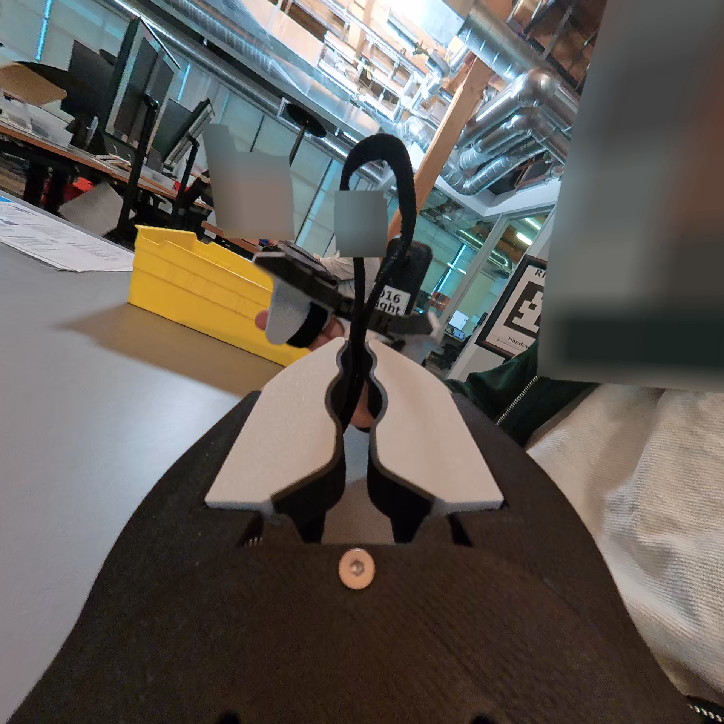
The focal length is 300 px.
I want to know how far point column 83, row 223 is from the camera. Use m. approximately 2.536 metres
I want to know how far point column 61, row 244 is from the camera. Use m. approximately 0.475 metres
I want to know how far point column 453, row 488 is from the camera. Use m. approximately 0.067 metres
